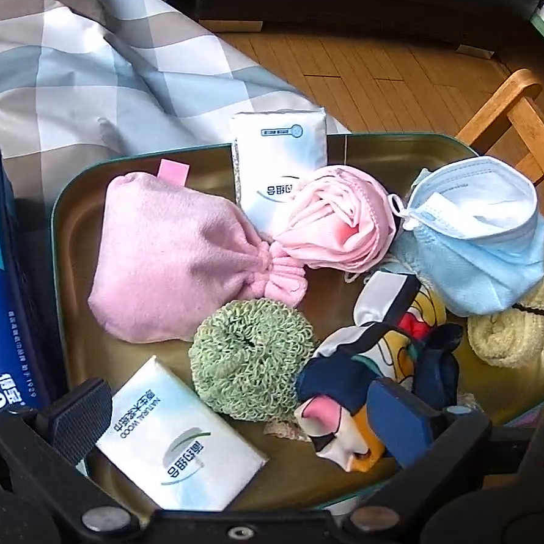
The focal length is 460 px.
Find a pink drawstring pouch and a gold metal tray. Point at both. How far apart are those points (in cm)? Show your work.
Pink drawstring pouch: pixel (178, 253), depth ≈ 21.2 cm
Gold metal tray: pixel (297, 479), depth ≈ 22.1 cm
Gap across the image ≈ 13.1 cm
Depth gap = 22.1 − 21.2 = 0.9 cm
Distance = √(gap across the image² + depth gap²) = √(13.1² + 0.9²) = 13.1 cm
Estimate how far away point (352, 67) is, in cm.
102.0
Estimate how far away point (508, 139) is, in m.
1.03
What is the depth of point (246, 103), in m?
0.36
